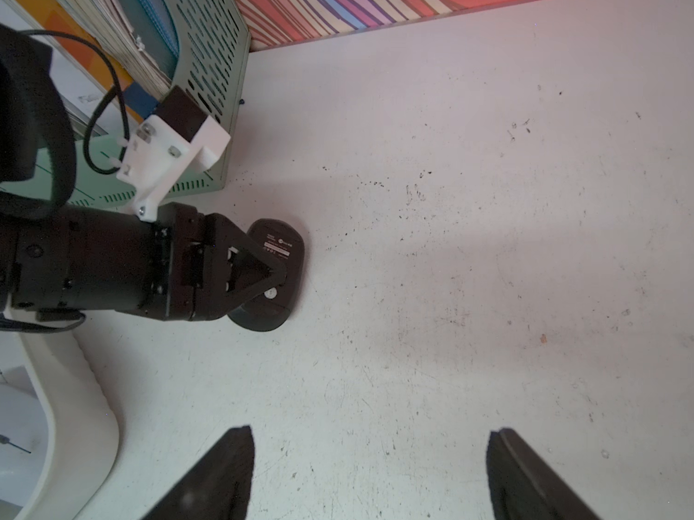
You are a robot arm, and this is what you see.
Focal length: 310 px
Looking down the gripper's axis, the fingertips are behind the white mouse at pixel column 15, row 448 by 88 mm.
To grasp the white mouse at pixel column 15, row 448, the jaws have to slide left.
As shown by the wrist cam, the gripper reaches the white mouse at pixel column 15, row 448 in aim by moving down.
